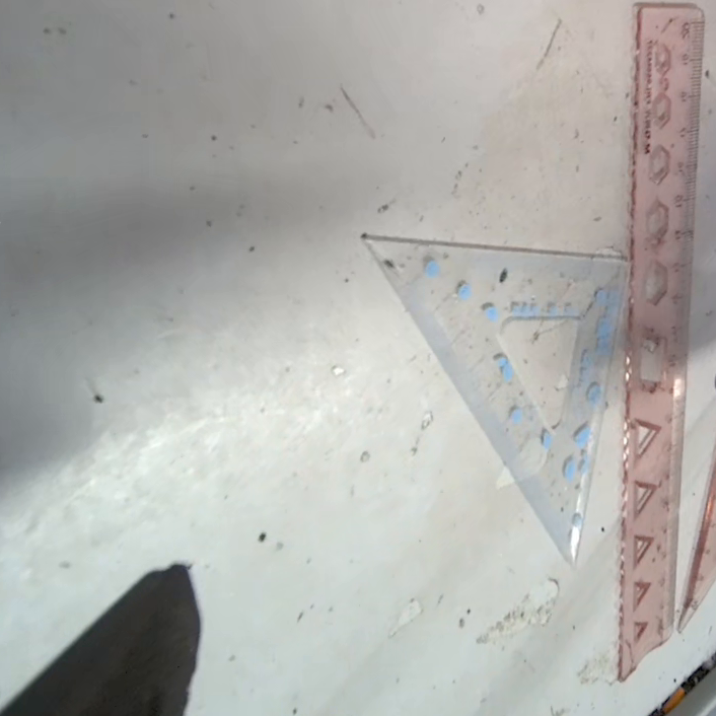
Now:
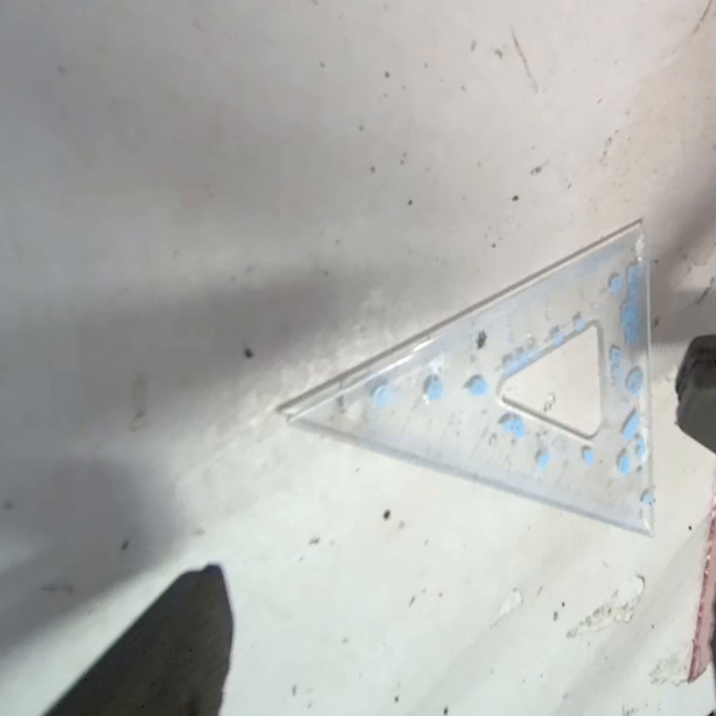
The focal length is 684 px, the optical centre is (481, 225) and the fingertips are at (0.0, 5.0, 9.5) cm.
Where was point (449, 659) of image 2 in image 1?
[348, 670]
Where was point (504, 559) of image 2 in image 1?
[396, 571]
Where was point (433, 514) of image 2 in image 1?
[313, 534]
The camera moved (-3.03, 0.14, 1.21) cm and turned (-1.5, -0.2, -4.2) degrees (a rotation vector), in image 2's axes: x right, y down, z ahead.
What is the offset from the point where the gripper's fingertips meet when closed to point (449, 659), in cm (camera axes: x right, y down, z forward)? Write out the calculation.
Match in image 1: (348, 670)
Lens distortion: small
Without the rotation = (348, 670) rotated by (1.5, 0.2, 4.2) degrees = (322, 634)
Shift in x = 322 − 449 = -127 px
Pixels from centre = 322 − 481 = -159 px
Depth = (focal length × move right − pixels from centre × move ahead) ÷ shift = (684 × (-3.03) − (-159) × 1.21) ÷ (-127) = (-2072.52 − (-192.39)) ÷ (-127) = -1880.13 ÷ (-127) = 14.8 cm
Right of the camera ≈ -0.7 cm
Down from the camera ≈ 8.8 cm
From the fingertips = (right, down, depth) − fingertips = (-0.7, 8.8, 14.8) − (0.0, 5.0, 9.5) = (-0.7, 3.8, 5.3) cm
Between the fingers? no
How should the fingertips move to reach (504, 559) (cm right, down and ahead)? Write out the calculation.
Match in image 1: (396, 571)
Lens distortion: small
Without the rotation = (396, 571) rotated by (1.5, 0.2, 4.2) degrees = (375, 542)
Shift in x = 375 − 504 = -129 px
Pixels from centre = 375 − 481 = -106 px
Depth = (focal length × move right − pixels from centre × move ahead) ÷ shift = (684 × (-3.03) − (-106) × 1.21) ÷ (-129) = (-2072.52 − (-128.26)) ÷ (-129) = -1944.26 ÷ (-129) = 15.1 cm
Right of the camera ≈ 0.5 cm
Down from the camera ≈ 6.9 cm
From the fingertips = (right, down, depth) − fingertips = (0.5, 6.9, 15.1) − (0.0, 5.0, 9.5) = (0.5, 1.9, 5.6) cm
Between the fingers? no
